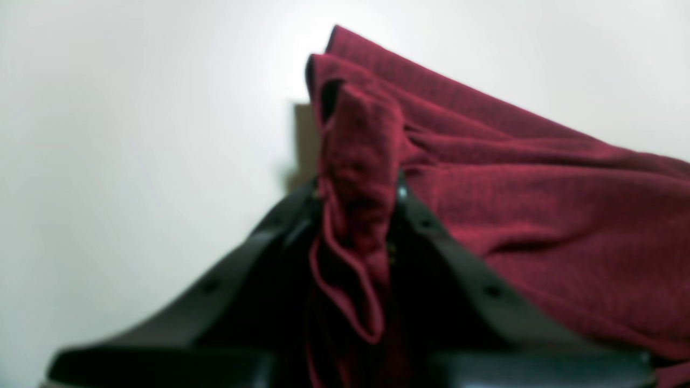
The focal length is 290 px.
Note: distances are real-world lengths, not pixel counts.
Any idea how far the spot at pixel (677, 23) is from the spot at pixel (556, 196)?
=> 17.5 cm.
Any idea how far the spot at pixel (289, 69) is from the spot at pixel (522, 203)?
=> 12.5 cm.
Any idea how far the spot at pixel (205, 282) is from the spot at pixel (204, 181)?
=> 6.2 cm.
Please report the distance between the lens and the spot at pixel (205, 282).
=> 6.5 cm.
